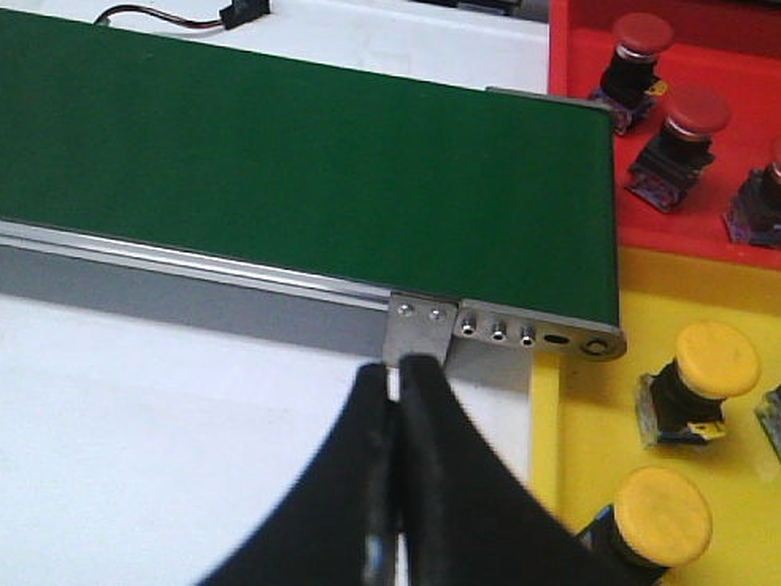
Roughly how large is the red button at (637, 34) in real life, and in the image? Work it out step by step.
Physical size: about 3.7 cm
Edges: (613, 34), (673, 34)
Size in pixels = 673 - 613 = 60 px
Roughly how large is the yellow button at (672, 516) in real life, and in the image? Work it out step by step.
Physical size: about 3.6 cm
Edges: (615, 516), (710, 516)
Size in pixels = 710 - 615 = 95 px
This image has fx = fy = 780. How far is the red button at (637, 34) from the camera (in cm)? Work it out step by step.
Distance from the camera = focal length * physical size / size in pixels = 780 * 3.7 / 60 = 48.1 cm
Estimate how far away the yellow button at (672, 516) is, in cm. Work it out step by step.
Distance from the camera = focal length * physical size / size in pixels = 780 * 3.6 / 95 = 29.6 cm
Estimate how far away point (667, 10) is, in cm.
59.5
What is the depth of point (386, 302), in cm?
37.9
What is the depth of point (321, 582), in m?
0.063
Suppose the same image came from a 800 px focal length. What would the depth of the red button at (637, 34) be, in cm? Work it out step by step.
Distance from the camera = focal length * physical size / size in pixels = 800 * 3.7 / 60 = 49.3 cm
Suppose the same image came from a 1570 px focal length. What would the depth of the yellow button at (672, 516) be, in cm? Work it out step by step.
Distance from the camera = focal length * physical size / size in pixels = 1570 * 3.6 / 95 = 59.5 cm
